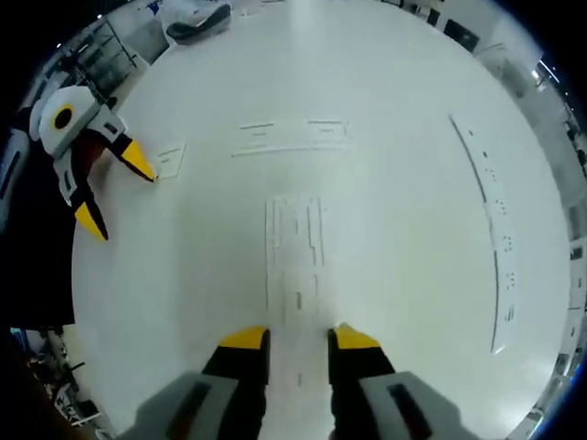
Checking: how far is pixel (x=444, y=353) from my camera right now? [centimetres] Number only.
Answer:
10.0
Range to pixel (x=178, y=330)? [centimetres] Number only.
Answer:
11.9
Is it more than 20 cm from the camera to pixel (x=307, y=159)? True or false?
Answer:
False
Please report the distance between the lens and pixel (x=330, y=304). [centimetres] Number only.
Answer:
12.1
